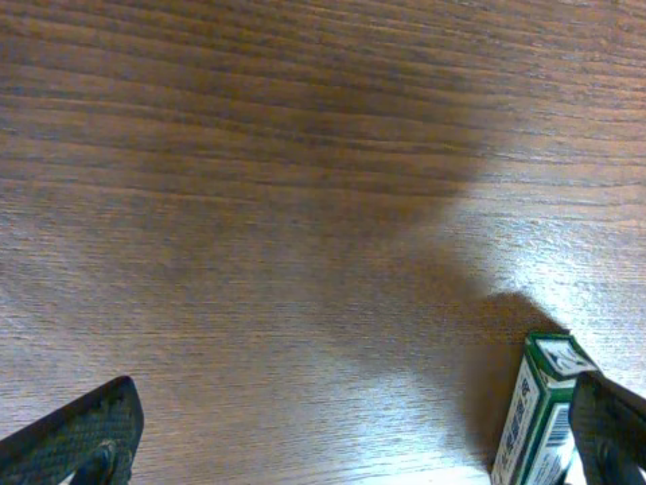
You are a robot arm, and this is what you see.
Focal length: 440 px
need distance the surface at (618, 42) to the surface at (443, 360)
0.14 m
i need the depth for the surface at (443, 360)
0.19 m
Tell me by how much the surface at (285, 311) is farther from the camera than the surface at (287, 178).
0.02 m
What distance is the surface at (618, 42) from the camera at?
0.14 m
